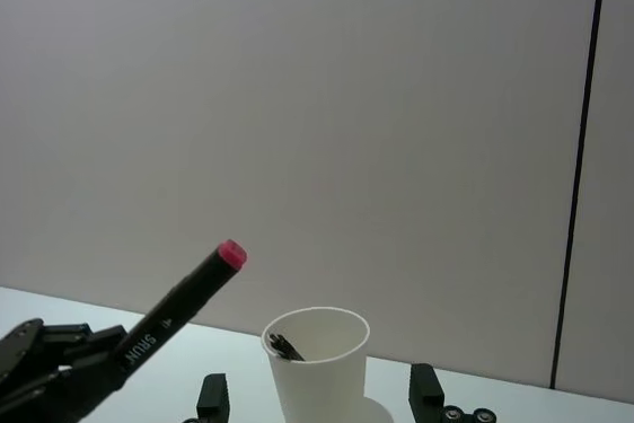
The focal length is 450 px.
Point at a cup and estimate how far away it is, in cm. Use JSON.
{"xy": [319, 388], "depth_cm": 33.5}
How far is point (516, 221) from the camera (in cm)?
38.9
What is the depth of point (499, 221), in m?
0.40
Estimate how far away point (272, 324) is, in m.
0.39
